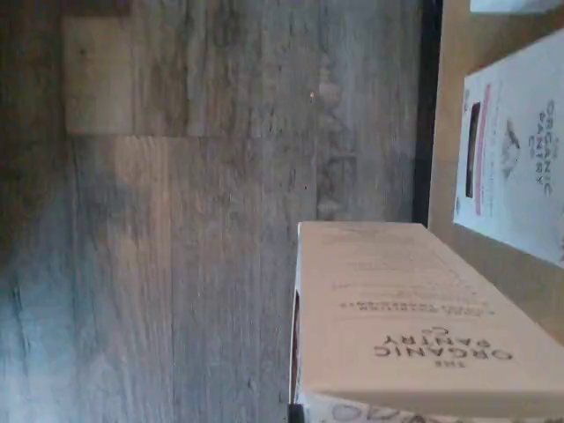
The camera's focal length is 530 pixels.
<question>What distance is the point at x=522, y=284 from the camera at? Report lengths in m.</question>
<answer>Roughly 0.457 m from the viewpoint.</answer>
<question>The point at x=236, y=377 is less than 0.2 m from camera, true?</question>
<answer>no</answer>
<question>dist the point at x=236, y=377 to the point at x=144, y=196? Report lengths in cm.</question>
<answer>They're about 20.4 cm apart.</answer>
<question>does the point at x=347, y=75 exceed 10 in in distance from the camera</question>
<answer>yes</answer>
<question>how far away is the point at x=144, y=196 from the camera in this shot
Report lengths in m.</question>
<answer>Close to 0.517 m.</answer>
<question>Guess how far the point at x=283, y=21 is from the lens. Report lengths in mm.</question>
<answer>496 mm.</answer>
